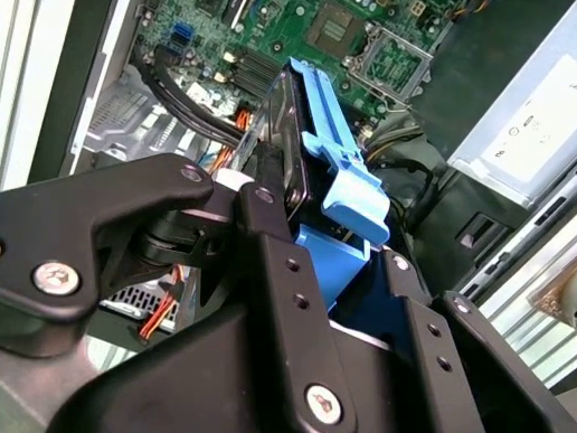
Q: Tell me the distance from the camera to the point at (x=372, y=19). Report lengths in inches. Digits only.
A: 15.7
Q: how far away is the disk at pixel (x=324, y=169) from the camera in this shot
Report lengths in inches. Digits only.
A: 5.6
Q: Based on this photo, what's the distance between the disk at pixel (x=324, y=169) and the point at (x=3, y=246), in inches? Digits only.
A: 3.8
Q: Is the point at (x=426, y=262) nearer the camera than the point at (x=120, y=259) is?
A: no
Q: Estimate the true distance between the point at (x=494, y=144) and the point at (x=426, y=262). Report lengths in inches. Digits only.
A: 6.6
